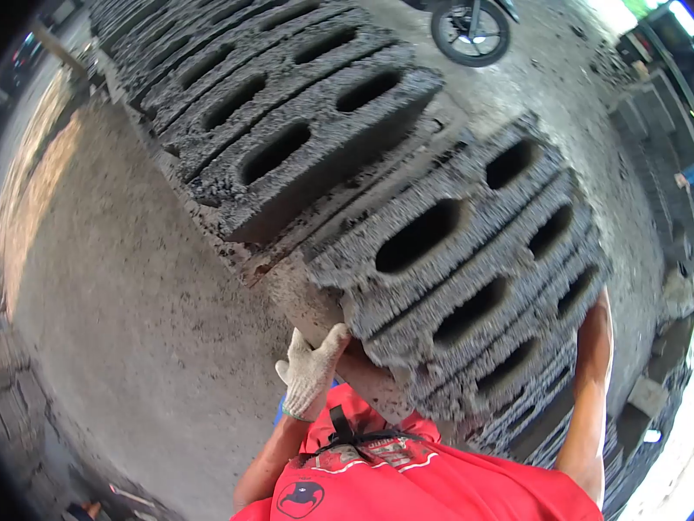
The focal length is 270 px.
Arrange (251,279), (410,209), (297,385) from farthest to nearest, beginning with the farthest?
(251,279)
(297,385)
(410,209)

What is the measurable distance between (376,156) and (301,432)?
16.05 inches

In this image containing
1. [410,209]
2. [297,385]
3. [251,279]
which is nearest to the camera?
[410,209]

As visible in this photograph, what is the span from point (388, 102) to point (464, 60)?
1510mm

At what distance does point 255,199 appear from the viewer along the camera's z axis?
0.746 feet

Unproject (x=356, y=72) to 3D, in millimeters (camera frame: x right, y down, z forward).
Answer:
(6, -191, 224)

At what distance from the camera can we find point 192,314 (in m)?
1.284

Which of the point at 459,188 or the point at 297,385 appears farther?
the point at 297,385

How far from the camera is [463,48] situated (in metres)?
1.101

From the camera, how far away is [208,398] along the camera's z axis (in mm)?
1272

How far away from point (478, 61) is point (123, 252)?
2514 millimetres

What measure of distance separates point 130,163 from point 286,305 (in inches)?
75.48

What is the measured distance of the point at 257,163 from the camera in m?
0.242

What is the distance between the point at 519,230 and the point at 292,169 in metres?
0.212

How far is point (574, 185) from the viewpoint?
201 millimetres

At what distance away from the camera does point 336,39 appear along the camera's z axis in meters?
0.220

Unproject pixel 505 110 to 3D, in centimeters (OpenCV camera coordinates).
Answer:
(90.5, -88.3, 117.3)

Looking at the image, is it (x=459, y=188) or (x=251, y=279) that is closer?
(x=459, y=188)

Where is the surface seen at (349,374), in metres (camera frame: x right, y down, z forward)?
(0.003, 0.160, 0.353)

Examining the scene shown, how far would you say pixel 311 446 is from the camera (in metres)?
0.398

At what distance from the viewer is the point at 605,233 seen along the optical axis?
1143 mm

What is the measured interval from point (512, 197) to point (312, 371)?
0.295 metres

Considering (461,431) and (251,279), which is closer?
(461,431)
